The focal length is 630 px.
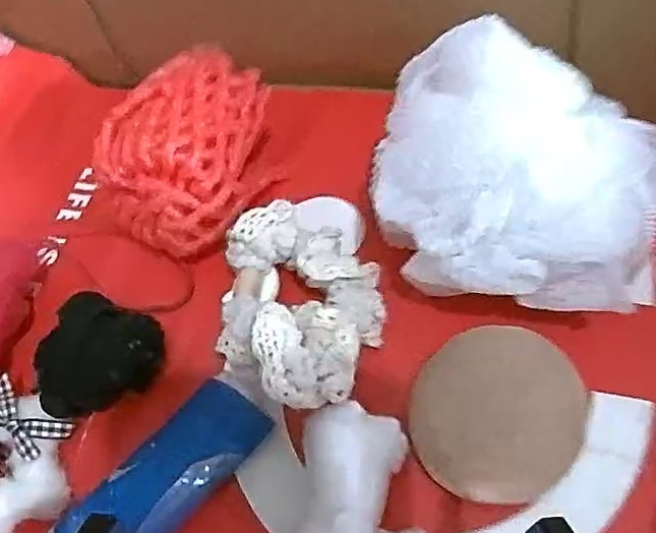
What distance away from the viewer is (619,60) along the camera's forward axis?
209 millimetres

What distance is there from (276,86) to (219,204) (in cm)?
9.9

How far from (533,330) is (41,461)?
16.7cm

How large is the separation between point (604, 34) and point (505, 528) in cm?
17.2

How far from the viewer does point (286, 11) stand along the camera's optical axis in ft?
0.802

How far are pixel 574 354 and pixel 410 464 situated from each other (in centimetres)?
6.3

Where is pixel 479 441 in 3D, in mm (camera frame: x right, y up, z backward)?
(43, -49, -169)

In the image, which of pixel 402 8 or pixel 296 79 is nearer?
pixel 402 8

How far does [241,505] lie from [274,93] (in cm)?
18.3

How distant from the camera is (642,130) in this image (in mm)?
175

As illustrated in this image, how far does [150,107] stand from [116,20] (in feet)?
0.288

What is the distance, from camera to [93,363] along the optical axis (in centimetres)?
18.3

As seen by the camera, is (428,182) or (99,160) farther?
(99,160)

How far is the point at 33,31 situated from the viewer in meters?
0.284

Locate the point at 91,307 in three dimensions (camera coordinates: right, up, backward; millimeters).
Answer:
(-74, -11, -187)

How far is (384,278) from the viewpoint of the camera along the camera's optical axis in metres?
0.215

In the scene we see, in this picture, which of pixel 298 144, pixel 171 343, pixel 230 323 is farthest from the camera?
pixel 298 144

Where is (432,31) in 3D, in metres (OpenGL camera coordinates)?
(0.040, 0.093, -0.231)

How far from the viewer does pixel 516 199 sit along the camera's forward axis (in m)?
0.161

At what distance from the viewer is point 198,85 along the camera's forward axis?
21.8 cm

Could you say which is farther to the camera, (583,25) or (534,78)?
(583,25)

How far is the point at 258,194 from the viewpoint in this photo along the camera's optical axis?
0.242 meters

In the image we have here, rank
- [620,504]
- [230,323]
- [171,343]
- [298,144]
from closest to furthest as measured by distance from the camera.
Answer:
[620,504], [230,323], [171,343], [298,144]
